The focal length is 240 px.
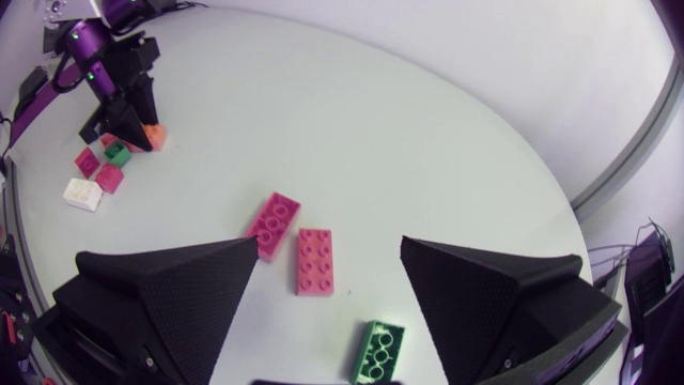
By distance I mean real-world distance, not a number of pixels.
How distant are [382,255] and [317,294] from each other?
0.083 m

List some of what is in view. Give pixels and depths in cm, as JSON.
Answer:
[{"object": "green brick", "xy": [378, 350], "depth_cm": 16.4}]

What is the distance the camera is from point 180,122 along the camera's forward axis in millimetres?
302

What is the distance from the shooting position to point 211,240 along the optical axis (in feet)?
0.710

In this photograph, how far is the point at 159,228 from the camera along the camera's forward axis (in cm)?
20.7

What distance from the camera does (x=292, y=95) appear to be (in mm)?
383

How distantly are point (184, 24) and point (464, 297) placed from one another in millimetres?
927

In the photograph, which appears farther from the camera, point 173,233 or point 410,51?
point 410,51

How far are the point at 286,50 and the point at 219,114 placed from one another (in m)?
0.268

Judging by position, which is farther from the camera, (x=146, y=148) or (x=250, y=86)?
(x=250, y=86)

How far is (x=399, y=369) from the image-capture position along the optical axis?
17.1 cm

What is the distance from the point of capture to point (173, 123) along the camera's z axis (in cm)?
29.9

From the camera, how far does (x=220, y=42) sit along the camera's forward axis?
48.7cm

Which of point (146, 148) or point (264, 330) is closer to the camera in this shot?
point (264, 330)

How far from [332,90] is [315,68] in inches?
3.33

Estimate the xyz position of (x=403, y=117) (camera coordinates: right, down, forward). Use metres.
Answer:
(0.125, -0.112, 0.409)

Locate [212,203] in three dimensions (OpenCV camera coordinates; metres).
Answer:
(-0.131, 0.025, 0.240)

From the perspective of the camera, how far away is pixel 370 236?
254 mm
